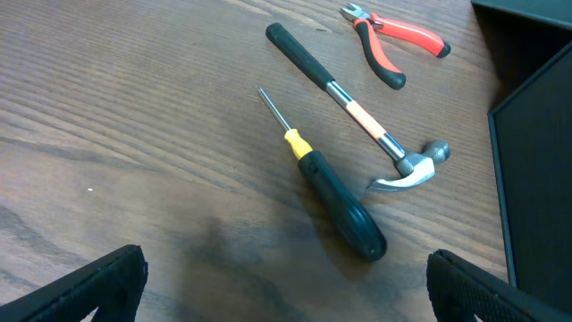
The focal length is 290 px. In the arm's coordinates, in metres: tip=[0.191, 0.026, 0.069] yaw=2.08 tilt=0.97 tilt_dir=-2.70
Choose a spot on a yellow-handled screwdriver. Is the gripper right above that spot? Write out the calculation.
Yellow-handled screwdriver: at (354, 223)
Where the gripper would land: (271, 288)
Gap right in the picture ≈ 0.046 m
Gap up in the picture ≈ 0.035 m
Picture right, in the arm's axes = (cos(yaw), sin(yaw)) = (cos(2.08), sin(2.08)) = (-0.487, 0.873)
Picture up, in the arm's axes = (-sin(yaw), cos(yaw)) = (-0.873, -0.487)
Move = gap right × picture right + gap up × picture up = 0.046 × (-0.487, 0.873) + 0.035 × (-0.873, -0.487) = (-0.053, 0.023) m
Goal = tip + move = (0.191, 0.026) + (-0.053, 0.023) = (0.138, 0.049) m
Length of the move = √((-0.053)² + 0.023²) = 0.058 m
Lined up (within 0.02 m)? 0.058 ≥ 0.02, so no
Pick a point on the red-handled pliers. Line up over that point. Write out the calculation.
Red-handled pliers: at (368, 22)
Where the gripper would land: (271, 288)
Gap right in the picture ≈ 0.081 m
Gap up in the picture ≈ 0.227 m
Picture right, in the arm's axes = (cos(yaw), sin(yaw)) = (cos(2.08), sin(2.08)) = (-0.487, 0.873)
Picture up, in the arm's axes = (-sin(yaw), cos(yaw)) = (-0.873, -0.487)
Move = gap right × picture right + gap up × picture up = 0.081 × (-0.487, 0.873) + 0.227 × (-0.873, -0.487) = (-0.238, -0.040) m
Goal = tip + move = (0.191, 0.026) + (-0.238, -0.040) = (-0.047, -0.014) m
Length of the move = √((-0.238)² + (-0.040)²) = 0.241 m
Lined up already (within 0.02 m)? 0.241 ≥ 0.02, so no
